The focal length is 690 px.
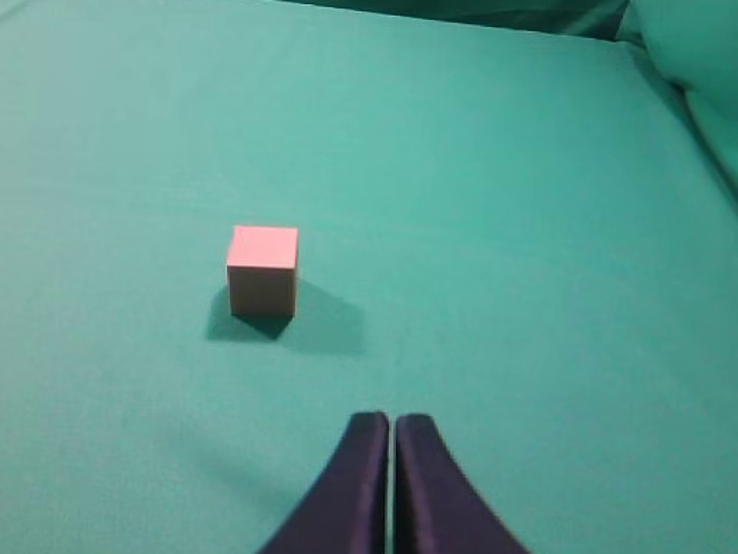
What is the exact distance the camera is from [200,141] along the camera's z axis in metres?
0.445

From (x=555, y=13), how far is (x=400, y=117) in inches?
10.83

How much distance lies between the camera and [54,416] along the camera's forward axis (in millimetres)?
280

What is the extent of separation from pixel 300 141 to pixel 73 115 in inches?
5.73

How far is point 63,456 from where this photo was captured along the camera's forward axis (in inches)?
10.49

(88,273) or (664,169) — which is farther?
(664,169)

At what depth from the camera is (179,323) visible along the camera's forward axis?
0.323m

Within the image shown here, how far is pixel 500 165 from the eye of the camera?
452mm

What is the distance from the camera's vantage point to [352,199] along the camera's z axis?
410 mm

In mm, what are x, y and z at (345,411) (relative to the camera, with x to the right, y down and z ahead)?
(-10, 56, 292)

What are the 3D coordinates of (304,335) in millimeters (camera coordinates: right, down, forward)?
(-30, 27, 323)

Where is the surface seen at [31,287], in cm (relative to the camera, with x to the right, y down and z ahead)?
(-15.7, 0.5, 33.3)

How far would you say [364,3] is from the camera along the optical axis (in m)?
0.668

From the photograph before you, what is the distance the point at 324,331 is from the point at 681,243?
22.1 cm

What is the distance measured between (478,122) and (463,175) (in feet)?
0.243

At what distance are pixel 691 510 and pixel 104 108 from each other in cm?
41.0

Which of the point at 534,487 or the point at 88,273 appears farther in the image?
the point at 88,273

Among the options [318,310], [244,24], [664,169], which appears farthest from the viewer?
[244,24]

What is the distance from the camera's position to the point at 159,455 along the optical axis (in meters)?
0.270

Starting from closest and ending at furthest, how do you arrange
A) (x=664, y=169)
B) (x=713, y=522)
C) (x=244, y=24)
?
(x=713, y=522) → (x=664, y=169) → (x=244, y=24)

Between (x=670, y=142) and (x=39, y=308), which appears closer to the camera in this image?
(x=39, y=308)

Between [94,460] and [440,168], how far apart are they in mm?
270

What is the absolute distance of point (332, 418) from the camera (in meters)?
0.289
